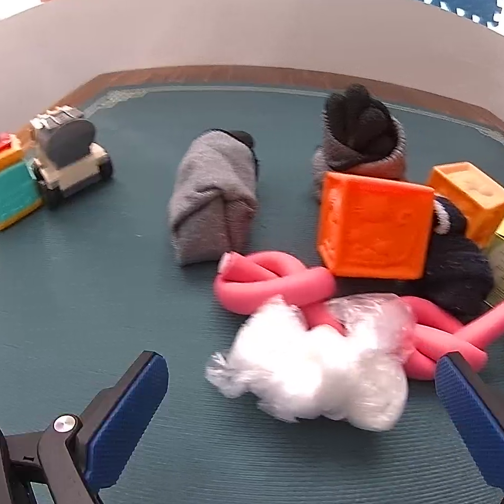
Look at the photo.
[request] Give the depth of the toy car at (71,162) relative to the camera. Roughly is fine.
[reply] It's 204 mm away.
[request] How broad is the grey cloth at (212,208)? Roughly is fine.
[reply] Around 51 mm across.
[request] From where this photo was taken, how far away is the grey cloth at (212,208)? Roughly is fine.
[reply] 177 mm from the camera.
[request] The toy car at (71,162) from the grey cloth at (212,208), distance? Roughly is fine.
[reply] Just about 144 mm.
